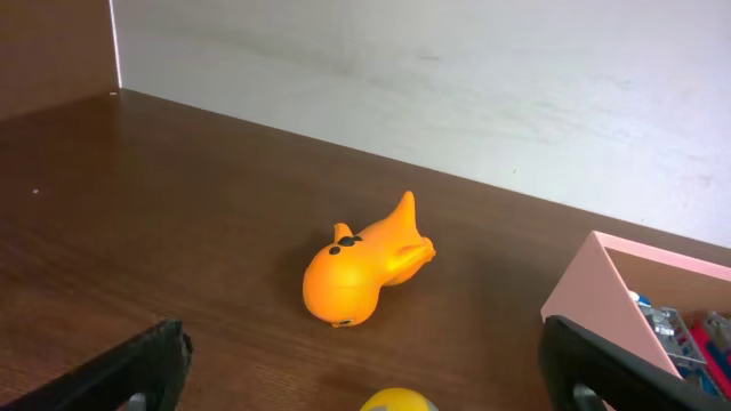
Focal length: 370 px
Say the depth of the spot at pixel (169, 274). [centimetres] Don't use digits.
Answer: thirty-two centimetres
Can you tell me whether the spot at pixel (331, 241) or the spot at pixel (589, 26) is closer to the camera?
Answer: the spot at pixel (331, 241)
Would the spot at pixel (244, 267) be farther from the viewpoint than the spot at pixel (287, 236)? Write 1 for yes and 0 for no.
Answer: 0
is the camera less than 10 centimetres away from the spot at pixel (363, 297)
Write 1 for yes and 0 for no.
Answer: 0
